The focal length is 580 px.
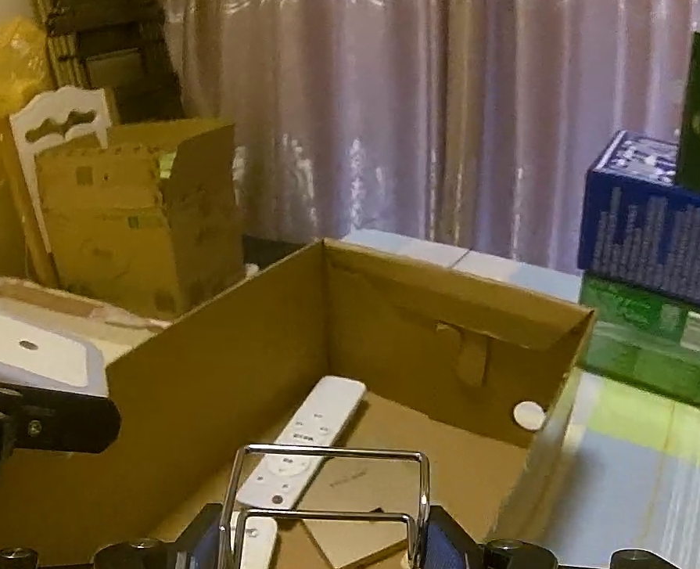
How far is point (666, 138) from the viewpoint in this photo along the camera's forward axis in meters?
1.251

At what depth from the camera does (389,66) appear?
1531 millimetres

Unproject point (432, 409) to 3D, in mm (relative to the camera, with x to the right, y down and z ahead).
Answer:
(65, 97, 448)

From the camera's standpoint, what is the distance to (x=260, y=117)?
1778 millimetres

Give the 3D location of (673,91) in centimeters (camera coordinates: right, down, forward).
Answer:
(76.1, -48.4, 119.4)

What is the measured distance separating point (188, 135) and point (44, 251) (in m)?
0.457

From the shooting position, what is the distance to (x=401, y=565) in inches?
12.75

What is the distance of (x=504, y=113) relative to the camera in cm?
142.1

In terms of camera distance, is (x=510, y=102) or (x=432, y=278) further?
(x=510, y=102)

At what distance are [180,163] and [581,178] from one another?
0.971m

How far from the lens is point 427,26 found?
1.422 metres

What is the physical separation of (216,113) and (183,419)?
1658 millimetres

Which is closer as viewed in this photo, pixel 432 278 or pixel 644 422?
pixel 432 278

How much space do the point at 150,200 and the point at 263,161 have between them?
77.1cm

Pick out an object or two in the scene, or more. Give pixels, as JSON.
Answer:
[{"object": "bent chrome wire rack", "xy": [328, 515]}]

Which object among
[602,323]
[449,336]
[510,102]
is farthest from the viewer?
[510,102]

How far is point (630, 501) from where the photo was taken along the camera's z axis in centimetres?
36.8

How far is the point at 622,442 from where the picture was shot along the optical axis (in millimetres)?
424
